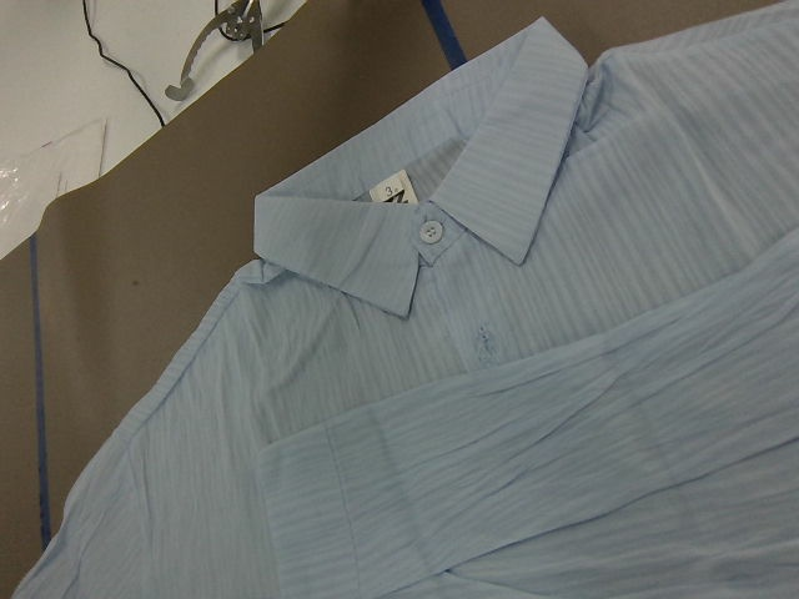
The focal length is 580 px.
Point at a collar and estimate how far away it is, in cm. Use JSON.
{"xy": [512, 100], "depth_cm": 29.7}
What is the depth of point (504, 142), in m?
0.30
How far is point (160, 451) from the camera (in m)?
0.37
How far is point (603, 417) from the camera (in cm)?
24.4
